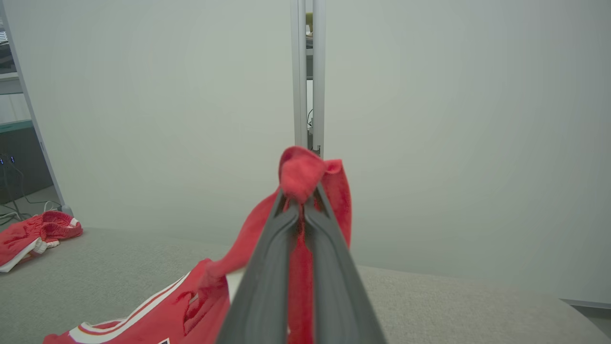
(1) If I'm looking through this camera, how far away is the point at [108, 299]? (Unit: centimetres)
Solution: Roughly 33.1 centimetres.
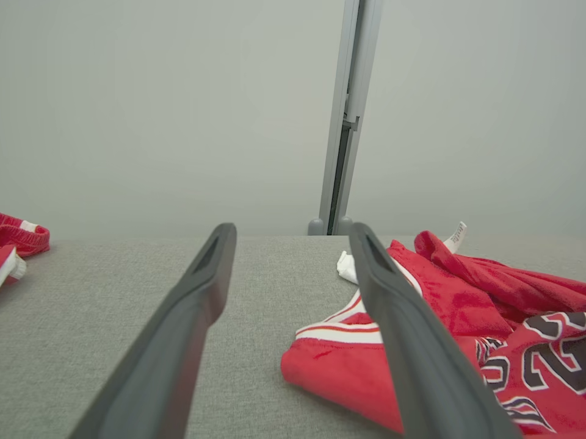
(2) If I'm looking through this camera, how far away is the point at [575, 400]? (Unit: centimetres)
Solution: Roughly 20.3 centimetres.
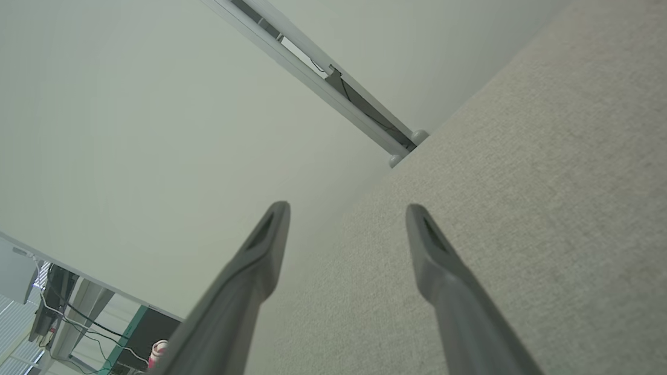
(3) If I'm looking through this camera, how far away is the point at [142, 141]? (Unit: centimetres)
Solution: Roughly 77.4 centimetres.
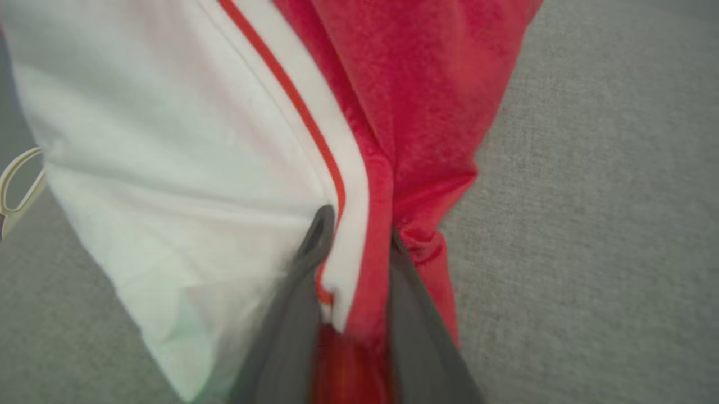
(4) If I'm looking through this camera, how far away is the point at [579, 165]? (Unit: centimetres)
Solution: Roughly 10.4 centimetres.
